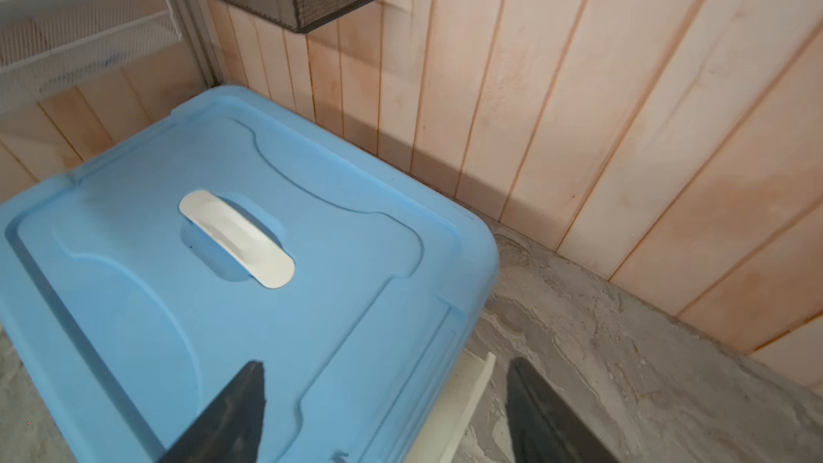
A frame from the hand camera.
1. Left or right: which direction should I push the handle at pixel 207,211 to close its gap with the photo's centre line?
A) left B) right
B
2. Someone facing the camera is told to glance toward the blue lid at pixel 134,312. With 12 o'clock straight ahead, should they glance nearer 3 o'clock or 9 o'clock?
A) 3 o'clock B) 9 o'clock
A
